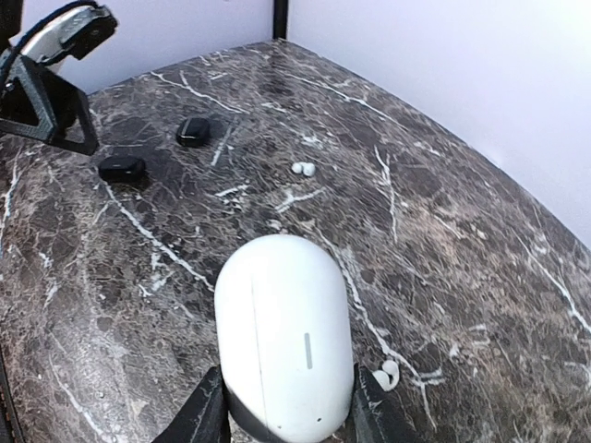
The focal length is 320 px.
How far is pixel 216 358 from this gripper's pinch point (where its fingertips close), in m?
0.172

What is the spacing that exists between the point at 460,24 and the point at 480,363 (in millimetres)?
496

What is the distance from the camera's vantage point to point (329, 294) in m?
0.086

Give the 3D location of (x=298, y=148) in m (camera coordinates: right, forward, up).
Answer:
(0.016, 0.422, 0.101)

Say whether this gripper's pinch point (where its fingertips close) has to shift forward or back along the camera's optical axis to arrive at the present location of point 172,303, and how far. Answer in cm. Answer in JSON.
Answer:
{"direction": "forward", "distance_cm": 17.8}

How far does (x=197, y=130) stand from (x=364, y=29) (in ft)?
1.388

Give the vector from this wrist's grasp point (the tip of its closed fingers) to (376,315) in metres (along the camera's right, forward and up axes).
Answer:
(0.082, 0.183, -0.034)

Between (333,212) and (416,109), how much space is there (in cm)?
35.6

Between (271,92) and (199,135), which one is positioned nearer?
(199,135)

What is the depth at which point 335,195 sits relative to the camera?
369 millimetres

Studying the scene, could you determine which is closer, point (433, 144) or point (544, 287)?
point (544, 287)

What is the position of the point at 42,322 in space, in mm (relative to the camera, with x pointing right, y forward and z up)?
(-244, 239, -100)

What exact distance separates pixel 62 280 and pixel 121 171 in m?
0.150

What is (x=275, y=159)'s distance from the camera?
404mm

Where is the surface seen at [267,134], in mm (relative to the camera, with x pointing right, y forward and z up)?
(-27, 439, 125)

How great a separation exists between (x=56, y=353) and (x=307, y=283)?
0.922ft

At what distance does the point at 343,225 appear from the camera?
1.118ft

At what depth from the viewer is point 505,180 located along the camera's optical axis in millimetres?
418

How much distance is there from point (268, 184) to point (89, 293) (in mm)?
235

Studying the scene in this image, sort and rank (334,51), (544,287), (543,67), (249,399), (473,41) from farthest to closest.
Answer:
(334,51), (473,41), (543,67), (544,287), (249,399)

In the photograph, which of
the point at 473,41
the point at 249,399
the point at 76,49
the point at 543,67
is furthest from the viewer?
the point at 473,41

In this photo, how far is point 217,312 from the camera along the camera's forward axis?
0.090 meters

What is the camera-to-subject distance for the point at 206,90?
20.34 inches

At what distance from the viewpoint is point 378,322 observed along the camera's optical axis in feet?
0.889

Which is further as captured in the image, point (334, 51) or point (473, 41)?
point (334, 51)

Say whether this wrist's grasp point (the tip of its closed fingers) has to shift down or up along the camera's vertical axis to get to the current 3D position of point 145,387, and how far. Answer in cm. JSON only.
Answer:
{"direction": "down", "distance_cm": 8.5}

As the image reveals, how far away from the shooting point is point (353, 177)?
0.390m
